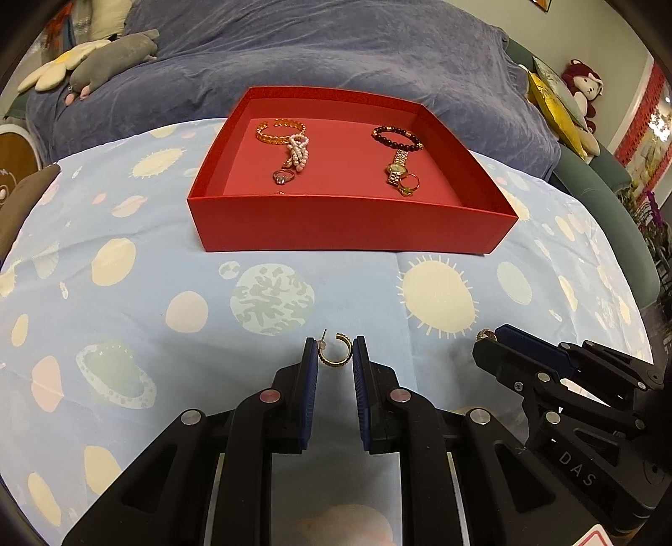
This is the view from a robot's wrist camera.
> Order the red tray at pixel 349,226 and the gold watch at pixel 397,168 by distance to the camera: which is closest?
red tray
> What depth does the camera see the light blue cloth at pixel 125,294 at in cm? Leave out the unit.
13.6
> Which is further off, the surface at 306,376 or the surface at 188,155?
surface at 188,155
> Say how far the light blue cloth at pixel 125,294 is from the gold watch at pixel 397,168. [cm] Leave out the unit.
27.0
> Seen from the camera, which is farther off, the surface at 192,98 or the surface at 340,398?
surface at 192,98
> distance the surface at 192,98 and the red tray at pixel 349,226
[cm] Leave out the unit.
73.1
